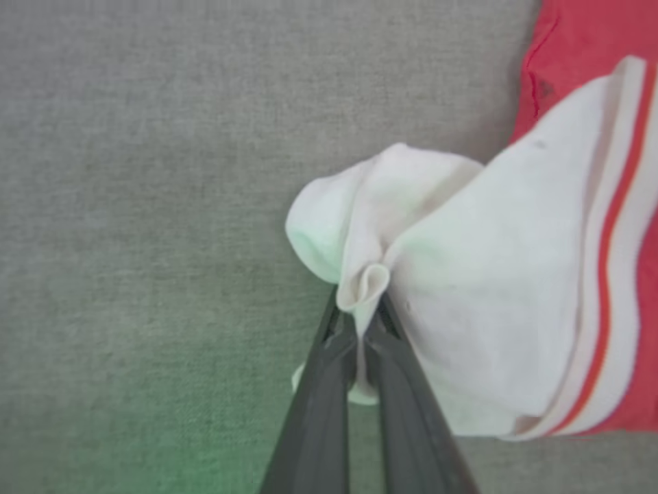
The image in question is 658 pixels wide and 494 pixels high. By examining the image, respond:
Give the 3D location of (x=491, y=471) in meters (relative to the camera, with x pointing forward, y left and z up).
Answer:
(0.098, -0.049, -0.067)

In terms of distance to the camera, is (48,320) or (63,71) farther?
(63,71)

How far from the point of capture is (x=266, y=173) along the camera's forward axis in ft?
0.373

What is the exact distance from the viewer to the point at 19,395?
0.317ft

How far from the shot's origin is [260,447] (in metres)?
0.097

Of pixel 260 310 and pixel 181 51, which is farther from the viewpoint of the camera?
pixel 181 51

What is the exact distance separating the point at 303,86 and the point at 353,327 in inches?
3.60

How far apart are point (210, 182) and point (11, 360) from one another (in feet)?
0.241

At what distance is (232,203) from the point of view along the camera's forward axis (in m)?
0.110

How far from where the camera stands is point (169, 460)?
96 millimetres

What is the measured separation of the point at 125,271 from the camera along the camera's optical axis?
10.4cm

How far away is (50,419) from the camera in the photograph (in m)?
0.096

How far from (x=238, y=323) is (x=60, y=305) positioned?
50 mm

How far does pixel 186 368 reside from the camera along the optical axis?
0.326 ft

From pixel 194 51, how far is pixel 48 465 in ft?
0.451

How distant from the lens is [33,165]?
11.3cm

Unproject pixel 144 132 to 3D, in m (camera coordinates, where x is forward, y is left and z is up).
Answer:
(0.117, 0.062, 0.038)

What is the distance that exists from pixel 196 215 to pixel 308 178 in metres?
0.037

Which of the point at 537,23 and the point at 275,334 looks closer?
the point at 275,334

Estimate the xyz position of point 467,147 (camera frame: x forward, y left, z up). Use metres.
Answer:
(0.119, -0.050, 0.037)

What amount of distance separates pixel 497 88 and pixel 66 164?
156mm
